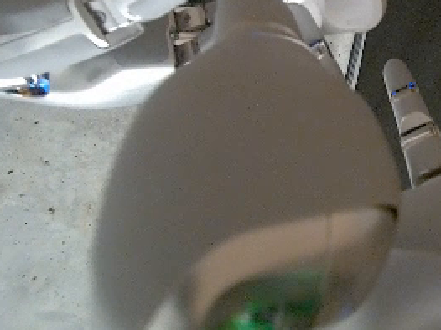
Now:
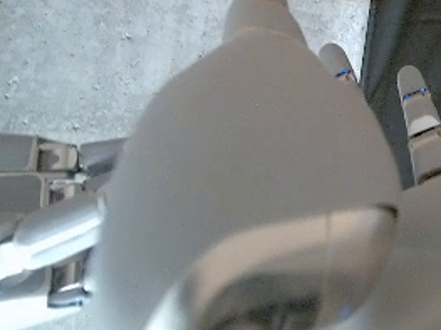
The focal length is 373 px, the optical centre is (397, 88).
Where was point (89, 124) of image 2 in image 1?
out of view
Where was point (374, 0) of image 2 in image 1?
out of view
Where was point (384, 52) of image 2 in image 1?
out of view
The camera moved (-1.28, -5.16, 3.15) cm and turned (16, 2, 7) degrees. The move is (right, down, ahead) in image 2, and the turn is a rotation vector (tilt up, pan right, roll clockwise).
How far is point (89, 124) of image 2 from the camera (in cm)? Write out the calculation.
Match in image 1: out of view, so can't triangulate
Depth by eye ≈ 57.2 cm
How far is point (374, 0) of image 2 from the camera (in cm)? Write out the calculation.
Match in image 1: out of view, so can't triangulate
Depth by eye ≈ 82.8 cm
